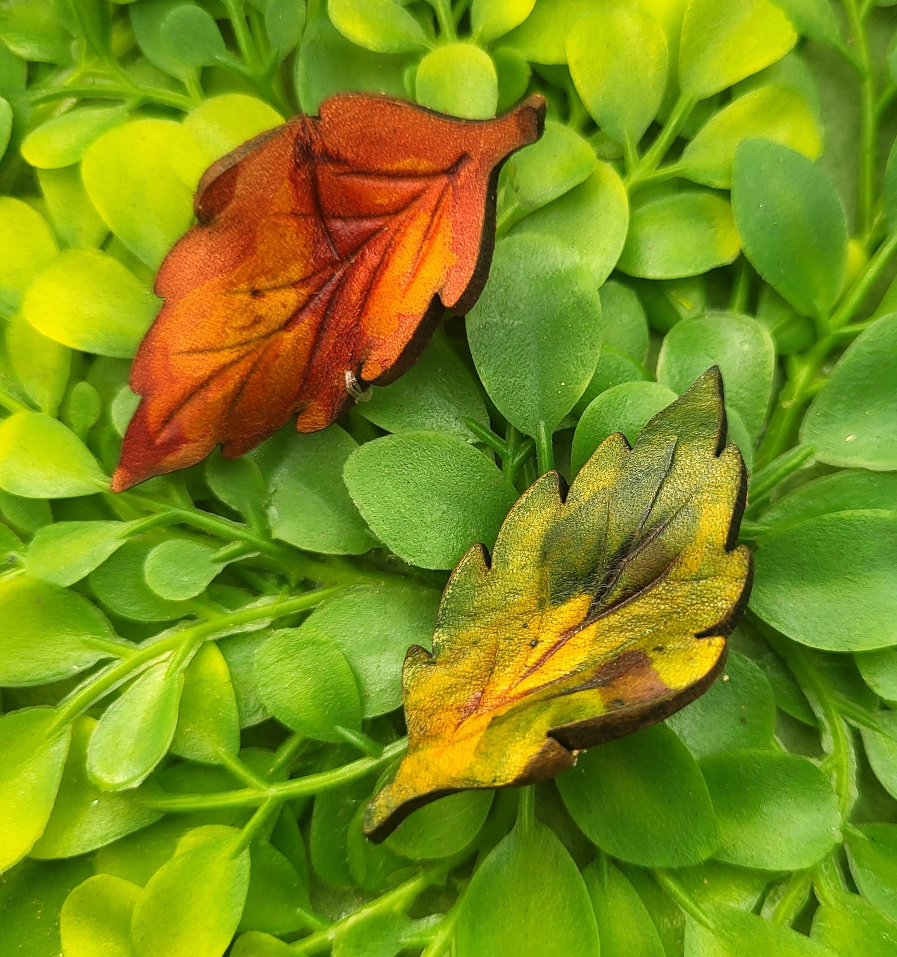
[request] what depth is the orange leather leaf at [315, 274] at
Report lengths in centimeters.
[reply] 12.2 cm
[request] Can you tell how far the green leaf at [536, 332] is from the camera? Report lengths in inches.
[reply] 4.9 in
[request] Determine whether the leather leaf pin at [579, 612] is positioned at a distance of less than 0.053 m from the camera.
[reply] nope
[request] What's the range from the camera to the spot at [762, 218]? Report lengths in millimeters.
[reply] 127 mm
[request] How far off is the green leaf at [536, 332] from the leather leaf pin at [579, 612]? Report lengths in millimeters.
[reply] 36 mm
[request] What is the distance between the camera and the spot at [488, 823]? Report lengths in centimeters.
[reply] 12.5 cm
